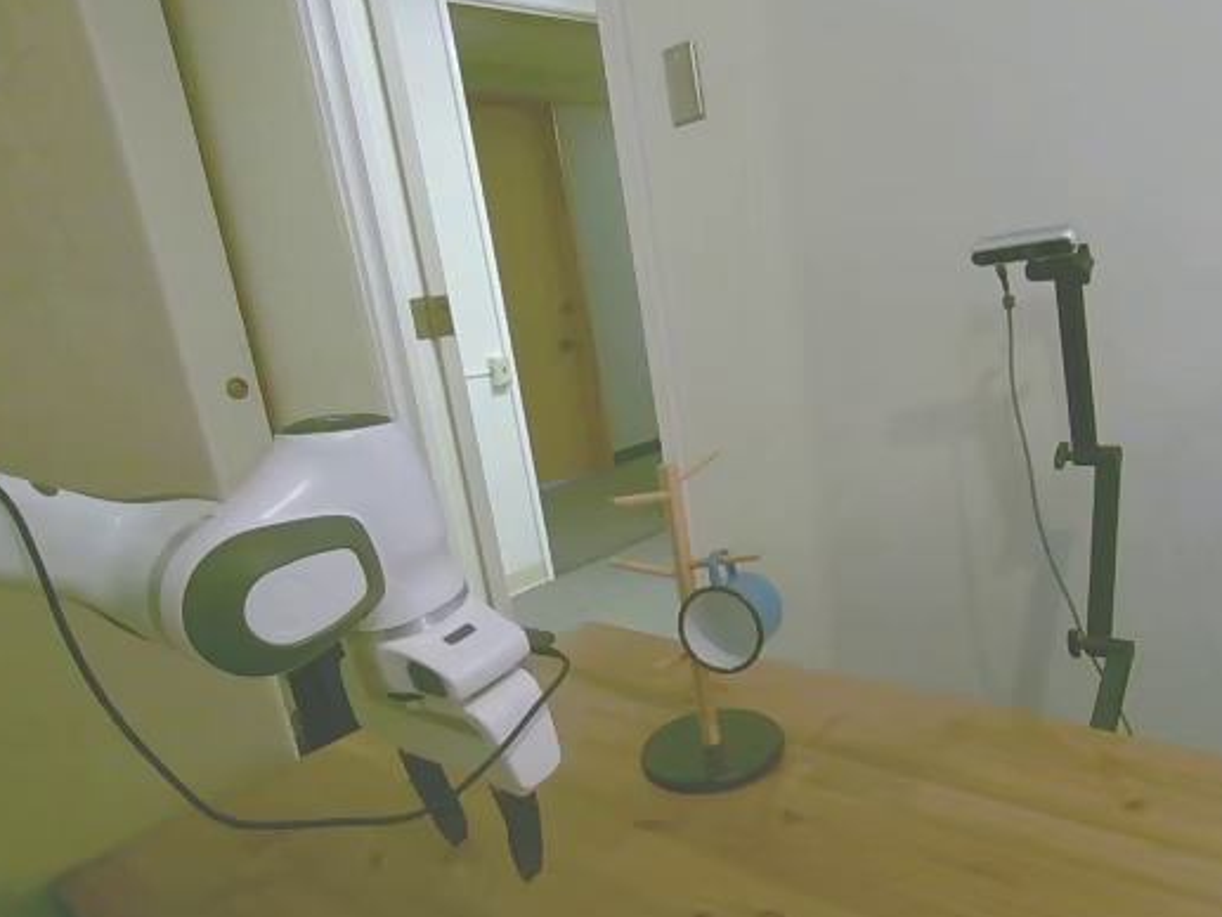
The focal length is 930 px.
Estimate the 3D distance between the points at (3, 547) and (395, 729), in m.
0.270
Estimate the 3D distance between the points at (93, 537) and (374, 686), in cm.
18.6
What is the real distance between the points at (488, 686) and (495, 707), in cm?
1.4
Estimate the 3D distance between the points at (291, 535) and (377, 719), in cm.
22.5
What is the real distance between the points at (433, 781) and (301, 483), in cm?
27.7
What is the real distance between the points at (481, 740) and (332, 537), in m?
0.168
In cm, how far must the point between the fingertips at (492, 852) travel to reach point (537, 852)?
5.2
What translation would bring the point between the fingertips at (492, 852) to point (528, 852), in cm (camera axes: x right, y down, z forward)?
3.5, -1.4, -3.9
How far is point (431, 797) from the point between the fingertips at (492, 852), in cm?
6.3
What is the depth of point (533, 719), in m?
0.605
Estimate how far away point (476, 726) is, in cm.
61.2
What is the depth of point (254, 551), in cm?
50.9
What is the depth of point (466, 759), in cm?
63.3
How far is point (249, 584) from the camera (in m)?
0.503
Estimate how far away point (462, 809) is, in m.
0.733
